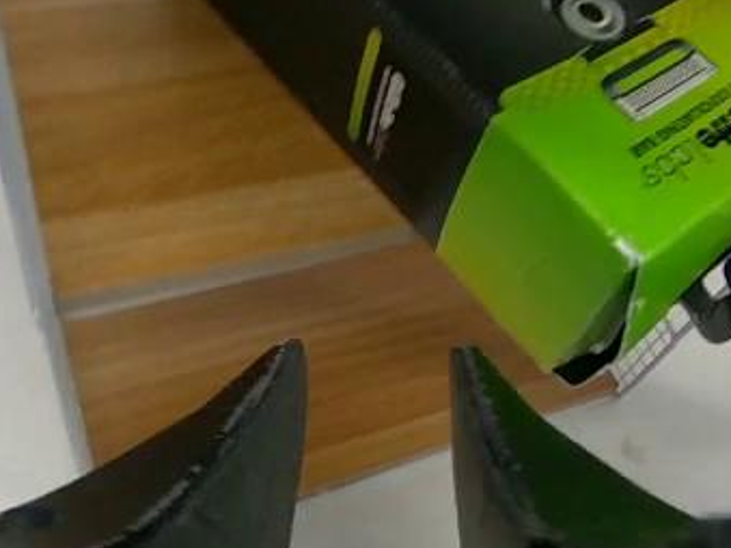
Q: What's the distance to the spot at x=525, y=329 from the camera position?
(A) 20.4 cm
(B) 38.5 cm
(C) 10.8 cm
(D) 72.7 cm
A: (A) 20.4 cm
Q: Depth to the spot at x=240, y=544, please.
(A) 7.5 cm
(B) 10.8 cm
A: (B) 10.8 cm
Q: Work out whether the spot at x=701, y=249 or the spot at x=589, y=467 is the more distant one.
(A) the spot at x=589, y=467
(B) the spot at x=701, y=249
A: (B) the spot at x=701, y=249
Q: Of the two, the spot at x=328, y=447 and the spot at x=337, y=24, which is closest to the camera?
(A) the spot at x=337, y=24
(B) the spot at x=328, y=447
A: (A) the spot at x=337, y=24
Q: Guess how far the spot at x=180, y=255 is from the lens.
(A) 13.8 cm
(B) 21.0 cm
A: (B) 21.0 cm
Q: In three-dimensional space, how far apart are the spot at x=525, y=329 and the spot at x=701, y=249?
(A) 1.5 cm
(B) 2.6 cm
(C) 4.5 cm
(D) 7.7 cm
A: (C) 4.5 cm
